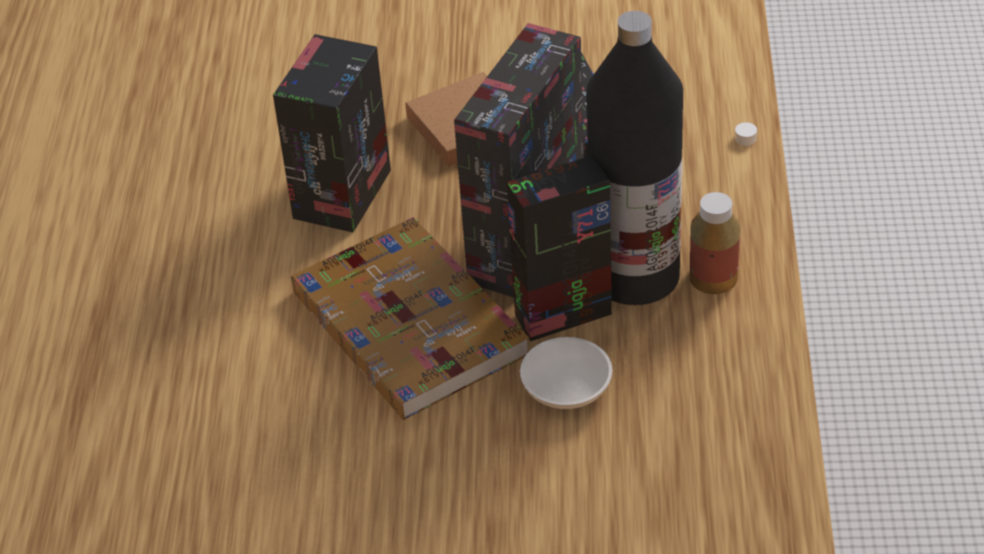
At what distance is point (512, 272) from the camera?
76.86 inches

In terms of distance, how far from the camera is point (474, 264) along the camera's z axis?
2.003 m

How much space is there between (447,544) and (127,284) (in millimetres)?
469

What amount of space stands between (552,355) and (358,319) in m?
0.190

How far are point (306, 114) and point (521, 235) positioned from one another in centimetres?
26.4

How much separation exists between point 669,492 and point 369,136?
0.498m

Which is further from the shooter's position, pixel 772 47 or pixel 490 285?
pixel 772 47

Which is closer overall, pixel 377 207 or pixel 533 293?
pixel 533 293

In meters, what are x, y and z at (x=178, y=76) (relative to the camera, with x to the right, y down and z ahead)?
(-0.347, -0.222, 2.283)

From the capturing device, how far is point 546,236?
1881mm

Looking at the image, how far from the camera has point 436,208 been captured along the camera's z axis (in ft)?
6.918

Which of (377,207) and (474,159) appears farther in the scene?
(377,207)

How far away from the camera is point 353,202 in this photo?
6.786 ft

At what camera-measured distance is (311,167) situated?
2.043 metres

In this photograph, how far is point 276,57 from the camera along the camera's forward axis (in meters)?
2.299

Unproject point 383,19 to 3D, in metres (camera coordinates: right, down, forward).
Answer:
(-0.123, -0.292, 2.338)

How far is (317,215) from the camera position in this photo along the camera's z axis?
2.088m
